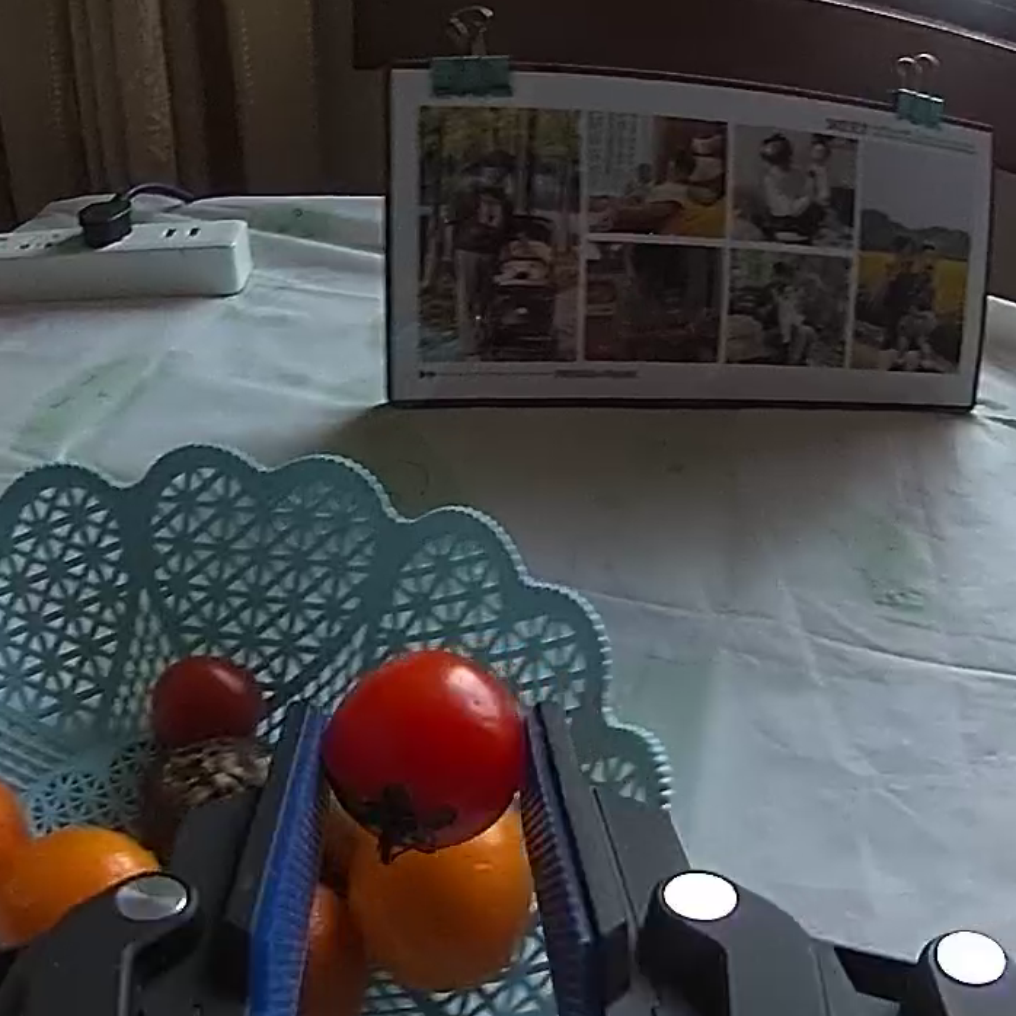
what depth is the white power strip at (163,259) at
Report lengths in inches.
18.1 inches or so.
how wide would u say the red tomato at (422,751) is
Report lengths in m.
I'd put it at 0.026 meters.
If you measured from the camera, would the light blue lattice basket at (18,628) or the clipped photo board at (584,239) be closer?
The light blue lattice basket, by the look of it.
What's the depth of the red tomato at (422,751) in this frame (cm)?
It's roughly 10.9 centimeters from the lens.
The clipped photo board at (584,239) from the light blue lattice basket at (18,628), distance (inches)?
About 10.3 inches, straight-line.
